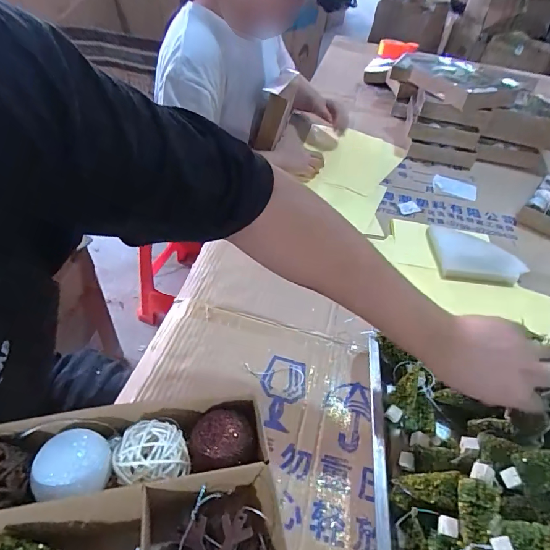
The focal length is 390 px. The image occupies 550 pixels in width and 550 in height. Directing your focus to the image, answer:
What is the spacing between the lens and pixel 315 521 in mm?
407

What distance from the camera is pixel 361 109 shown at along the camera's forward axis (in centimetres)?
119.5

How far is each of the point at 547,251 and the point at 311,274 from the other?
2.074ft

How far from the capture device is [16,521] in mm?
187

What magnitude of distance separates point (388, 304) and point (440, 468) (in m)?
0.194

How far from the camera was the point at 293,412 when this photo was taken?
19.05 inches

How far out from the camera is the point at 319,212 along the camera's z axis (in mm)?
363

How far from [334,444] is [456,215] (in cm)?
58.6

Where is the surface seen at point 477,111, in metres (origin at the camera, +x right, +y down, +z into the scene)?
(0.476, -0.385, 0.910)

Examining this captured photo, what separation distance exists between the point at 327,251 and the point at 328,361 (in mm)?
232

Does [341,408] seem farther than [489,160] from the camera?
No

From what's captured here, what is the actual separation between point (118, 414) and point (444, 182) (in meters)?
0.901

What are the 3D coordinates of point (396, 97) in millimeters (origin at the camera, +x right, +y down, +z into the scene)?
(372, -544, 1183)

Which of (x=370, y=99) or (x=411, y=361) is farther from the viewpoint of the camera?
(x=370, y=99)

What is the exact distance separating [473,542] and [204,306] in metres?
0.411

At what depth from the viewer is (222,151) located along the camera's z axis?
31.5 centimetres

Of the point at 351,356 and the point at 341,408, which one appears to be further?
the point at 351,356

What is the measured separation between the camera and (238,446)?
0.220 metres

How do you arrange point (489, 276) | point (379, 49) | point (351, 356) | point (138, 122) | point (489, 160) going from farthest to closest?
point (379, 49) → point (489, 160) → point (489, 276) → point (351, 356) → point (138, 122)

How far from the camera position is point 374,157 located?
3.372ft

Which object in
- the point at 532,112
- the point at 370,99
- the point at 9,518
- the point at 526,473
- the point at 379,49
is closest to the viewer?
the point at 9,518

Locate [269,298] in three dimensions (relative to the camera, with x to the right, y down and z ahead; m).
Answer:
(-0.009, 0.040, 0.672)

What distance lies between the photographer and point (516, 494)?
37.7 centimetres
